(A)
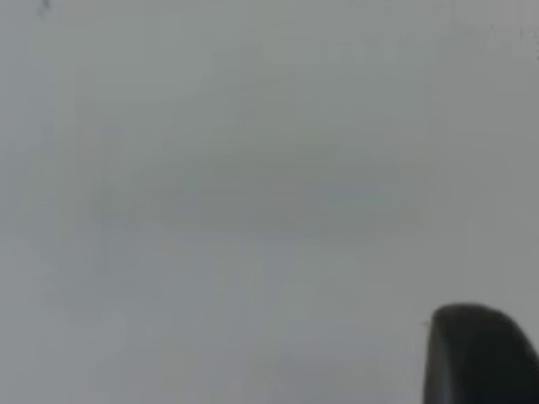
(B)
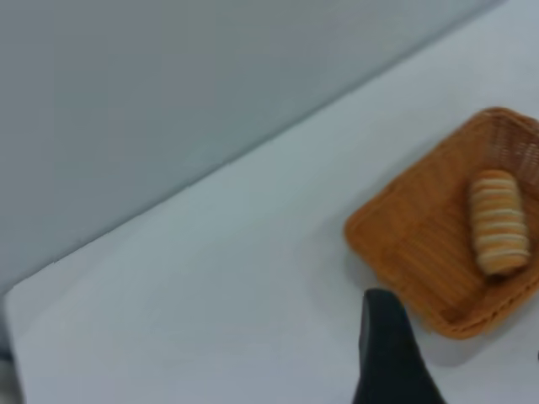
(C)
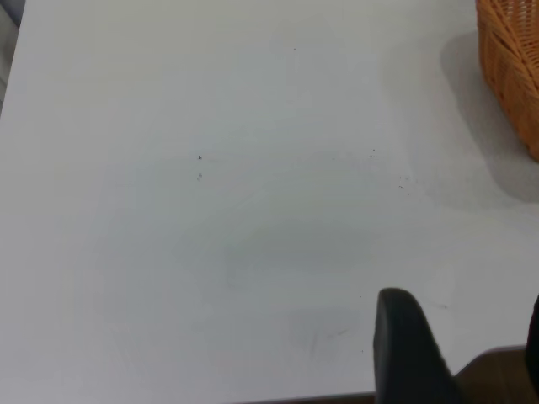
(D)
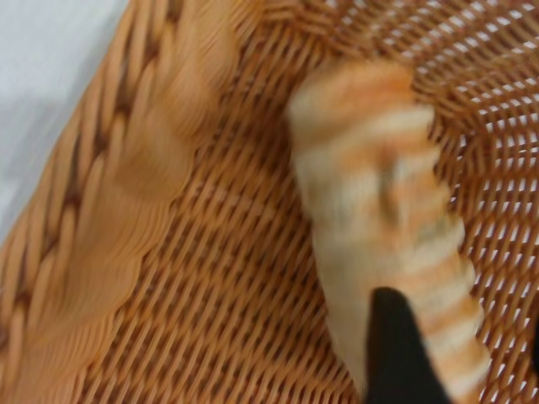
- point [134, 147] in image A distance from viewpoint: 46 cm
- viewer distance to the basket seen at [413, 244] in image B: 69 cm
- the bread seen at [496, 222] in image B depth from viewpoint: 64 cm
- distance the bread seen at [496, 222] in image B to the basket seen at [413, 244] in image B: 11 cm
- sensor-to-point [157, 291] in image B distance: 74 cm
